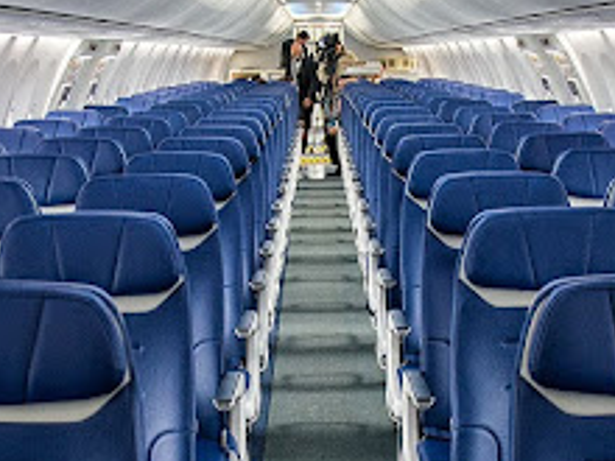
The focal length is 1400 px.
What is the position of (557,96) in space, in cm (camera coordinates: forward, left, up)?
(2541, -454, 243)

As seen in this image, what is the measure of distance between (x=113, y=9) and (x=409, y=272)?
30.2 ft

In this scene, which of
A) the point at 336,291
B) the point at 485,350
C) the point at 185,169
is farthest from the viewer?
the point at 336,291

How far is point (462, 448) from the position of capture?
4146 mm

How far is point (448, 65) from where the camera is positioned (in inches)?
1648

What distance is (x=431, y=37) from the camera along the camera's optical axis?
29.1m

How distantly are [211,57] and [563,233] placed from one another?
39.9m

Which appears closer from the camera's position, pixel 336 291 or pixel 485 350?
pixel 485 350

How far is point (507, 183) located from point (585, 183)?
85.9 inches

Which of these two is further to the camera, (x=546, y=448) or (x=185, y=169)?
(x=185, y=169)

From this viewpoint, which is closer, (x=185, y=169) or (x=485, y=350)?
(x=485, y=350)

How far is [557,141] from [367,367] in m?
1.88

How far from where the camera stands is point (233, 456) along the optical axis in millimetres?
5241

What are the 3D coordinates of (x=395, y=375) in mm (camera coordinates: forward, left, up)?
(6623, -419, -692)

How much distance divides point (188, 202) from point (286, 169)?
10.1m

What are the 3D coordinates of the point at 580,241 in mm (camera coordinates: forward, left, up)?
(4182, -817, -34)

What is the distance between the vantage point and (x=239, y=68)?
152ft

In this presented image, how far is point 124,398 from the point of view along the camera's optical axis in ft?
9.35

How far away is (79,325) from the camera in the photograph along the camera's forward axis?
2.83m

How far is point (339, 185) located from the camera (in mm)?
22144

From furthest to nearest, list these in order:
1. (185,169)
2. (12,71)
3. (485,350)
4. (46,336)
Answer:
(12,71), (185,169), (485,350), (46,336)

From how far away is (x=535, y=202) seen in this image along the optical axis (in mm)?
5660

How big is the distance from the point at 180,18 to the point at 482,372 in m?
16.7
